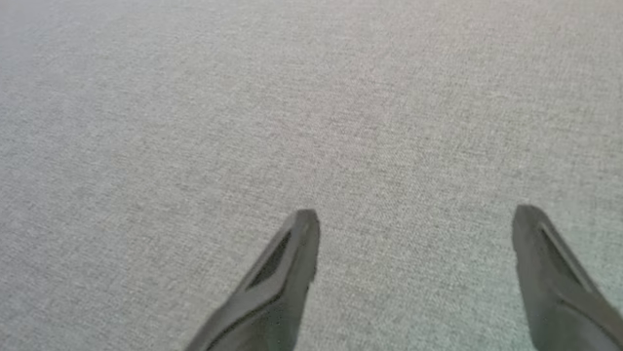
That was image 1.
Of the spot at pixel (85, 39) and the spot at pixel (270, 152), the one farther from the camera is the spot at pixel (85, 39).
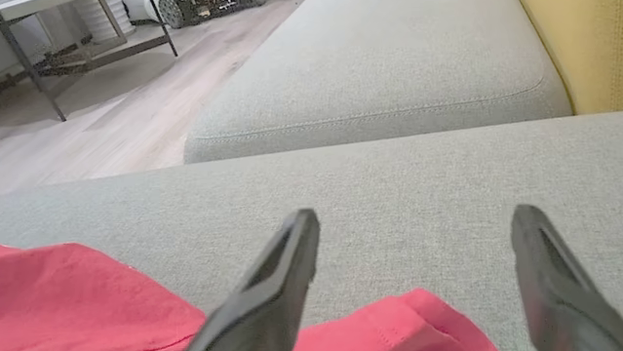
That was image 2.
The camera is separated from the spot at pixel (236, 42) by 2673 mm.
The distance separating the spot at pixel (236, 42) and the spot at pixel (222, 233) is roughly 2417 mm.
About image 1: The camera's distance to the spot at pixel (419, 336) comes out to 135 mm.
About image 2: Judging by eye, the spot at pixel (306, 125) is 669 mm from the camera.
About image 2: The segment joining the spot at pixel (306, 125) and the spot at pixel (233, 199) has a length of 246 mm.
